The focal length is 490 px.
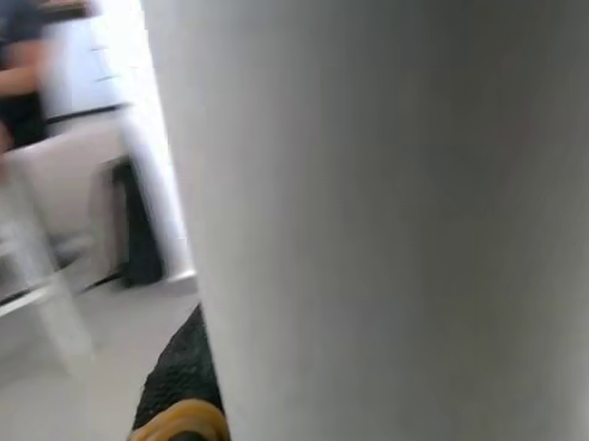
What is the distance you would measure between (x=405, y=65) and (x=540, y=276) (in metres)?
0.03

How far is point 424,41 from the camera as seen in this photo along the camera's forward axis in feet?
0.12

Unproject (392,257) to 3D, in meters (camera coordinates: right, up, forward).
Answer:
(0.009, -0.003, 0.045)

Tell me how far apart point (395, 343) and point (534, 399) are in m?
0.02

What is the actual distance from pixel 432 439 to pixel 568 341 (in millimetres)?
19

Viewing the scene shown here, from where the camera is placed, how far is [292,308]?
0.167ft

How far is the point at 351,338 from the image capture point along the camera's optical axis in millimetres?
50

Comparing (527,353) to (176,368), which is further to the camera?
(176,368)

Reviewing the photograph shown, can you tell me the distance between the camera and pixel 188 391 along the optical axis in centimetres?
6.9

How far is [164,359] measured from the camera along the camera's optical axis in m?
0.07

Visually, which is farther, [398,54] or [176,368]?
[176,368]

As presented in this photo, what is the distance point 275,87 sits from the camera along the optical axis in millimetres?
41

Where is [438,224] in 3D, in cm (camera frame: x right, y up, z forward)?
(1.3, 0.0, 4.3)

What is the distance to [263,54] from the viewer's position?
0.133 ft

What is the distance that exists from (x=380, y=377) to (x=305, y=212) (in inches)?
0.81

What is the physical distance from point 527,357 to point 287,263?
1.09 inches

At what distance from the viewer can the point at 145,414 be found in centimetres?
6.6

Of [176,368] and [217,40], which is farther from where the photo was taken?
[176,368]

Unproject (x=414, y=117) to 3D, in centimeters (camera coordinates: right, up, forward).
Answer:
(1.0, 0.8, 3.8)

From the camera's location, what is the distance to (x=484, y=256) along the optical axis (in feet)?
0.14
